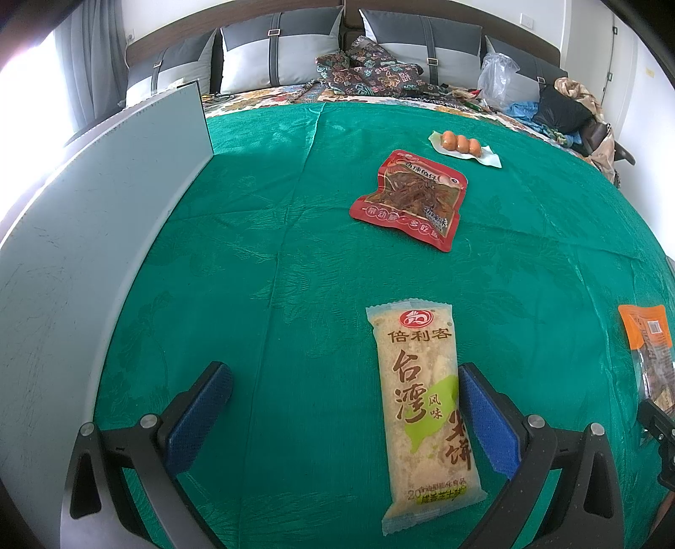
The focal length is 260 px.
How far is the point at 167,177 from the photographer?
175mm

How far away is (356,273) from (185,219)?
0.480 ft

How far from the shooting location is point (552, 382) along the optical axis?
3.95 inches

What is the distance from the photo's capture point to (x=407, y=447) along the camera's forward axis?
0.265 feet

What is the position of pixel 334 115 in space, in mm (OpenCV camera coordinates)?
(-10, -255, 319)

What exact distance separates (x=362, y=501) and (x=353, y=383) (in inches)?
2.08

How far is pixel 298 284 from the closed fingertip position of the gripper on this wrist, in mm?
45

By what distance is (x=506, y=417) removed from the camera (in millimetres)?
63

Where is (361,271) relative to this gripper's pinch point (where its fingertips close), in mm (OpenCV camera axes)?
(12, -45, 14)

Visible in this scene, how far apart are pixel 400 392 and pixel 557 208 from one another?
10.76 inches

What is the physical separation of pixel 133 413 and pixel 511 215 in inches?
11.85

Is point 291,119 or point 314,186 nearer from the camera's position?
point 314,186

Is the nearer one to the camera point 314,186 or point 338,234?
point 338,234

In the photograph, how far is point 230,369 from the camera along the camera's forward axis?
109 millimetres

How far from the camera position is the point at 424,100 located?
665 mm

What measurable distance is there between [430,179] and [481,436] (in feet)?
0.63

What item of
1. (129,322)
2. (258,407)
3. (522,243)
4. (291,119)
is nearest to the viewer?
(258,407)

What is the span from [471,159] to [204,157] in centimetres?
29.8

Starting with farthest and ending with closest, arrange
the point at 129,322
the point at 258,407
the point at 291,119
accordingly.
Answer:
the point at 291,119
the point at 129,322
the point at 258,407

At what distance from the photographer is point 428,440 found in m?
0.08

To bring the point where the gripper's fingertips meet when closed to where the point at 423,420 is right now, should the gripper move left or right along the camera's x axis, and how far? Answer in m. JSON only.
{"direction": "right", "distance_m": 0.031}

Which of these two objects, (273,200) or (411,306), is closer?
(411,306)

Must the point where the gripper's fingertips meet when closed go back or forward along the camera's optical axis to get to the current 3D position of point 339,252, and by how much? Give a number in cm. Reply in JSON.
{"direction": "forward", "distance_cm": 2.2}

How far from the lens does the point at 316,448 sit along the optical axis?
0.09 m

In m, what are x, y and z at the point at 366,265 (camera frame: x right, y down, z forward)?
(0.015, -0.013, 0.147)

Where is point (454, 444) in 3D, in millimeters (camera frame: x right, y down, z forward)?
(42, 58, 78)

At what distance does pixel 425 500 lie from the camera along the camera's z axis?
2.63 inches
